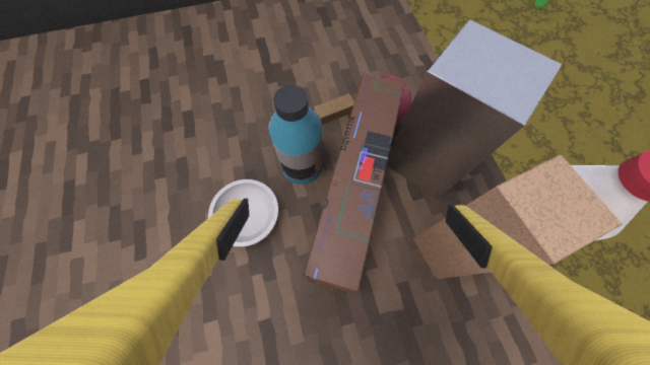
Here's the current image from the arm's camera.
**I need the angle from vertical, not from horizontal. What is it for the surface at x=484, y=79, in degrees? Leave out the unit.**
90

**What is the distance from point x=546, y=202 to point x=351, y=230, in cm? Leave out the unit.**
13

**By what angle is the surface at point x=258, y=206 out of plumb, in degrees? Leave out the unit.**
90

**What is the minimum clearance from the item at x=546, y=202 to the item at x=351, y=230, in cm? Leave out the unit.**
6

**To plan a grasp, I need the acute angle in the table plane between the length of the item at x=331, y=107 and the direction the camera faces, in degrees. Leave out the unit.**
65

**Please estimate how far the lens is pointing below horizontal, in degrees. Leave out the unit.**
68

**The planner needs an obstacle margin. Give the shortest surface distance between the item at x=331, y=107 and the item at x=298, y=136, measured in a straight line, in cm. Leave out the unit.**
4

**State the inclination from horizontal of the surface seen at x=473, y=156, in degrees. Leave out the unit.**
90

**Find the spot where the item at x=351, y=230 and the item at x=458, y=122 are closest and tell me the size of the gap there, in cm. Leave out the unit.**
1

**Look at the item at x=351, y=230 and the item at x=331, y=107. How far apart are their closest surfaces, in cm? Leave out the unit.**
3

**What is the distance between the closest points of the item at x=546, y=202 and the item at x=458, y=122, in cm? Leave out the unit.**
3

